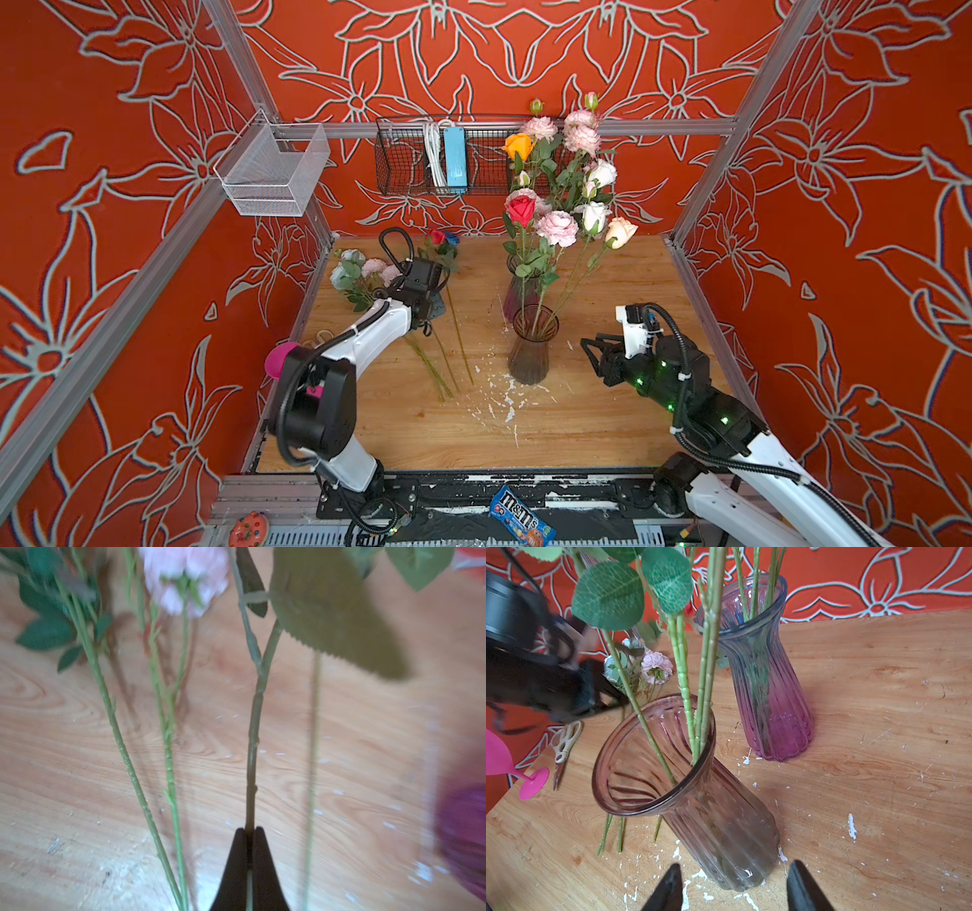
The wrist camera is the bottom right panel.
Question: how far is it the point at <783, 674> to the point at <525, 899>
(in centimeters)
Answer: 51.1 cm

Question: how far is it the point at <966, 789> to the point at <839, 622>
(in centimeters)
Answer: 38.9 cm

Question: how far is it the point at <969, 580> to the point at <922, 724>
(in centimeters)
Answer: 29.0 cm

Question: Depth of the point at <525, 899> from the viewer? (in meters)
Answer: 0.409 m

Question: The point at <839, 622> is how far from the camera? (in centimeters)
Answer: 54.5 cm

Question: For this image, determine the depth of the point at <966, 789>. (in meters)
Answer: 0.278 m

